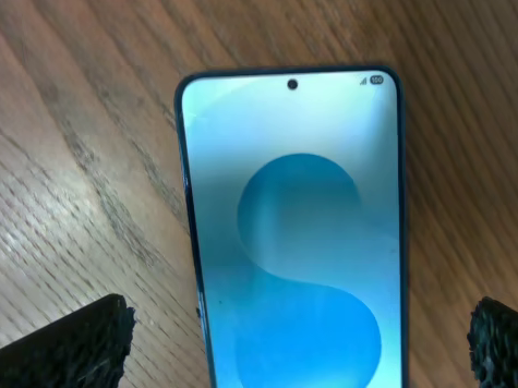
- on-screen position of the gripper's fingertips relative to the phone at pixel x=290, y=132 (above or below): below
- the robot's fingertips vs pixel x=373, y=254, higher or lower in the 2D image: lower
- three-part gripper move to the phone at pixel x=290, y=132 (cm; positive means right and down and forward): [0, -4, 4]
